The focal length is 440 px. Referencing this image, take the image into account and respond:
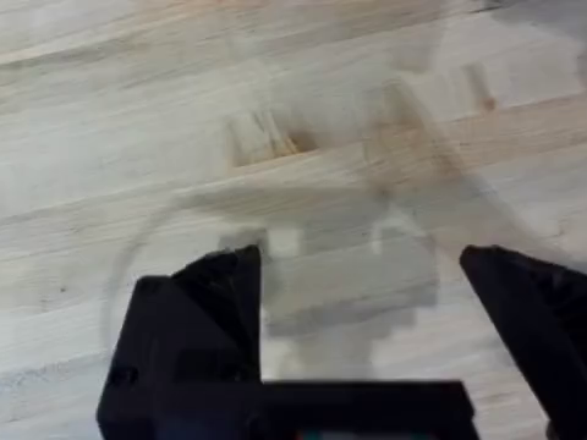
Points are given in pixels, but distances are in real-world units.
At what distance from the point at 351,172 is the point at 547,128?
17.7 cm

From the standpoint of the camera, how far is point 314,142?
403 mm

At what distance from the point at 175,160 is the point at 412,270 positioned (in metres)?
0.235

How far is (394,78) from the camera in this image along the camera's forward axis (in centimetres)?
40.8

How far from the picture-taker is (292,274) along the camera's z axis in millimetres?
400

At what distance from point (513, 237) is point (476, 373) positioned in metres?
0.125

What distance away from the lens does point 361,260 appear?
404 mm

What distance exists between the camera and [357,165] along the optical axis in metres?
0.405

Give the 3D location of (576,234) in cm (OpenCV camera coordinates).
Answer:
(25.0, 1.3, 41.4)

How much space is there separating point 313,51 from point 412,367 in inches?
11.65

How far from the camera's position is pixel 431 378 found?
0.405 m

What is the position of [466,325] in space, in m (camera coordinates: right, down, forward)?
(0.153, 0.094, 0.408)

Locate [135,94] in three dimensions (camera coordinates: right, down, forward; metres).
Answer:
(-0.144, -0.114, 0.395)

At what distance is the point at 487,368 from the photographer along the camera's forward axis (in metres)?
0.408

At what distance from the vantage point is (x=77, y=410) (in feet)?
1.273

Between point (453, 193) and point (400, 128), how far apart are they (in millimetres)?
74

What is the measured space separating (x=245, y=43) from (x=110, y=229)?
0.680 ft

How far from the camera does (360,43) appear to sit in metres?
0.407
